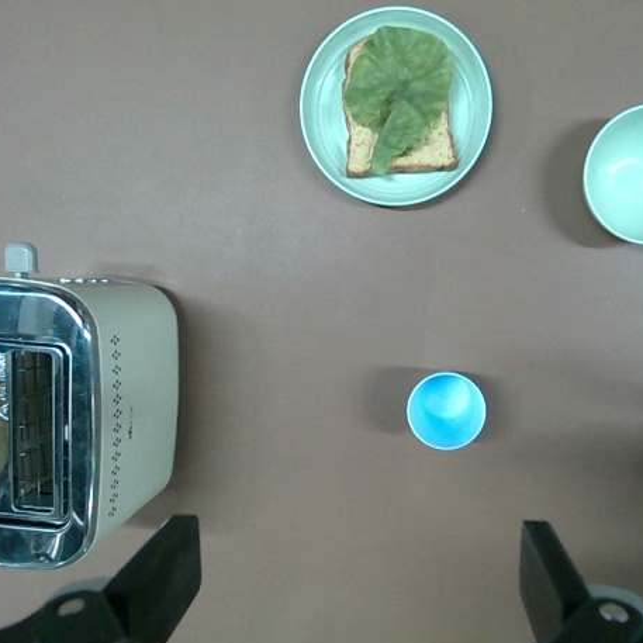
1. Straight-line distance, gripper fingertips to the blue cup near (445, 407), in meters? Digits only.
0.442
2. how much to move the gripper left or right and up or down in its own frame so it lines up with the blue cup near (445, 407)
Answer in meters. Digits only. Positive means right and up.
0.064, -0.046
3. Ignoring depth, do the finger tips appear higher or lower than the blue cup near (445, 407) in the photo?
lower
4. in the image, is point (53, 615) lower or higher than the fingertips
lower
